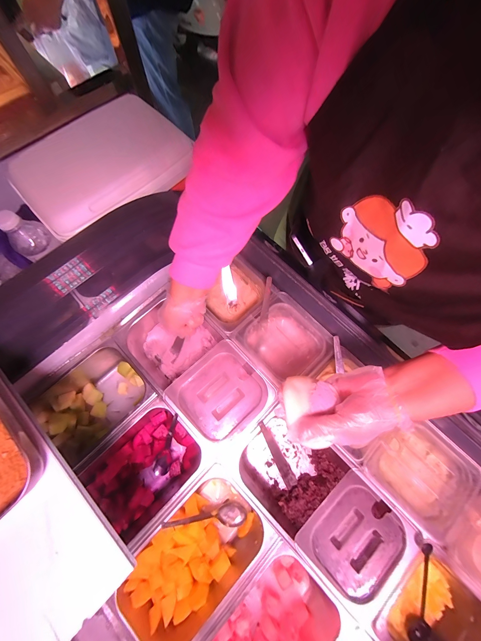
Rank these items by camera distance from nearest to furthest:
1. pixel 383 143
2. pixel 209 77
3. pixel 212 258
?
1. pixel 383 143
2. pixel 212 258
3. pixel 209 77

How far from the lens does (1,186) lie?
1.728 ft

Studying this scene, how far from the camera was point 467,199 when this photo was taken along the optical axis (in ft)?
0.538

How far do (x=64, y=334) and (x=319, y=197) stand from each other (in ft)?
1.531

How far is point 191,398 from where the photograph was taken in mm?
485

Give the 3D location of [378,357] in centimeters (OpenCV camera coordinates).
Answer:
(27.6, 7.4, 49.0)

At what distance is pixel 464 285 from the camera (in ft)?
0.718

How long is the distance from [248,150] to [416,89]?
15.6cm

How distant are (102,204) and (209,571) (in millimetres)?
667

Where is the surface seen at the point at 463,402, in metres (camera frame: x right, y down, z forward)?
(0.251, 0.093, 0.277)

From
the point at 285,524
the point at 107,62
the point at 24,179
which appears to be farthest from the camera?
the point at 107,62

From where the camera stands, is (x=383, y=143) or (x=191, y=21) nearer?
(x=383, y=143)

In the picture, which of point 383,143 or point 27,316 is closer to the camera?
point 383,143

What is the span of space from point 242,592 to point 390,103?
63.3 cm

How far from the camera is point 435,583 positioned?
0.464 metres

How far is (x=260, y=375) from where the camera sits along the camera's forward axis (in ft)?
1.592

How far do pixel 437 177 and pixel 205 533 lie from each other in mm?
613

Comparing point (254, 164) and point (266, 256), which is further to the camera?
point (266, 256)

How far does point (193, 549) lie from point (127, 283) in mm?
496

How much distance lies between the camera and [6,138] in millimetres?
461

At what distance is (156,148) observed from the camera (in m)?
0.451

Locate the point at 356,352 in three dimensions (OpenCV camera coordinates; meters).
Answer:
(0.240, 0.067, 0.509)

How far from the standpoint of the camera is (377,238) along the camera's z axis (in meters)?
0.243
